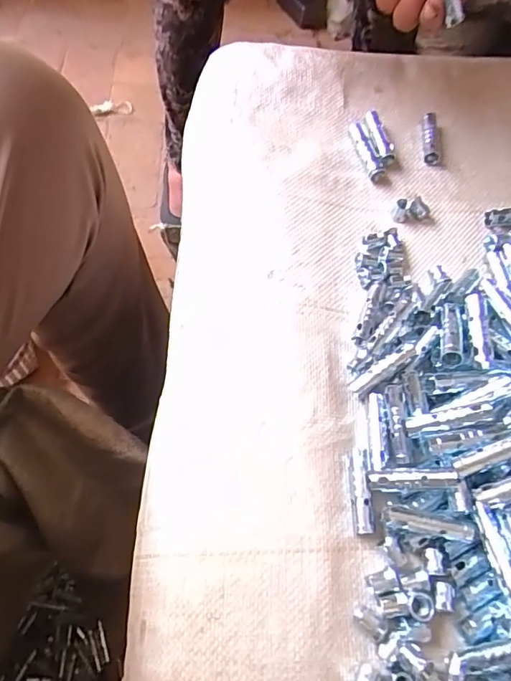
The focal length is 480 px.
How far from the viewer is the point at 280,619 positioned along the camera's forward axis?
0.219 m

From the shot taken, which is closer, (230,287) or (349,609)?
(349,609)

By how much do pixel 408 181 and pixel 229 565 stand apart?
27.0 cm

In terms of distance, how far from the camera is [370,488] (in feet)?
0.788

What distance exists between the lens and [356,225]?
31.6 cm

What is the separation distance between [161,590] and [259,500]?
0.062 m

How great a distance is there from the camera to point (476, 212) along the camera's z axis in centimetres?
32.6

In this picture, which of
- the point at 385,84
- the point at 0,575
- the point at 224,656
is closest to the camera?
the point at 224,656

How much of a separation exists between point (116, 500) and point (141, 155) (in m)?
0.735

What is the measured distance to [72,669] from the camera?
0.534m

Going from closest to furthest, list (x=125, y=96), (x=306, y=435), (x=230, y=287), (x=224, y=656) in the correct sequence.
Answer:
(x=224, y=656), (x=306, y=435), (x=230, y=287), (x=125, y=96)

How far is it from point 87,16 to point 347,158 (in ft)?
3.445

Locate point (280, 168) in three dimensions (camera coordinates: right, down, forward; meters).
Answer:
(0.016, -0.114, 0.319)

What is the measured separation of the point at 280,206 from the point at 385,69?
0.160m

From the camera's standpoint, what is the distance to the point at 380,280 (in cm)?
29.5

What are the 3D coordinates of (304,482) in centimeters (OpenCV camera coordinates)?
(2.4, 7.1, 24.1)

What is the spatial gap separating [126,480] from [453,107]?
436 mm

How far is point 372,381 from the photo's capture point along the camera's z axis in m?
0.263

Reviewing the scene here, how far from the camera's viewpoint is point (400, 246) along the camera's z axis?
305 millimetres

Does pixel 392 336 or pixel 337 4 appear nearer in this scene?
pixel 392 336

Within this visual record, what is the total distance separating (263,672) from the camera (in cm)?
21.0

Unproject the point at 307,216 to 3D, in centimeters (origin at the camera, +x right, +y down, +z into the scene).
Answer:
(3.3, -7.8, 30.5)

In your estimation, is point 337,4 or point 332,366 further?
point 337,4
